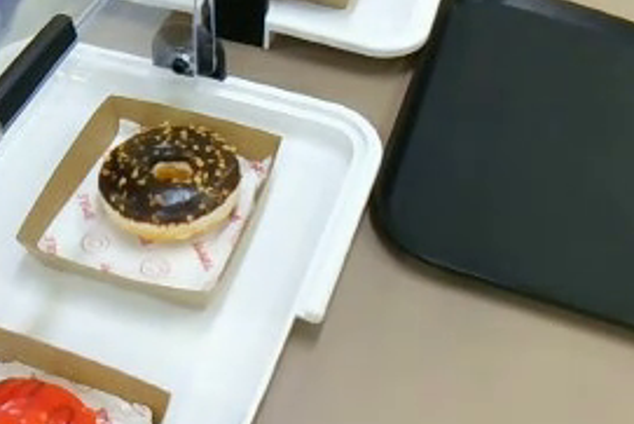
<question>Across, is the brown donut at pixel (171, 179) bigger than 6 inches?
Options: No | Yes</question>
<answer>No</answer>
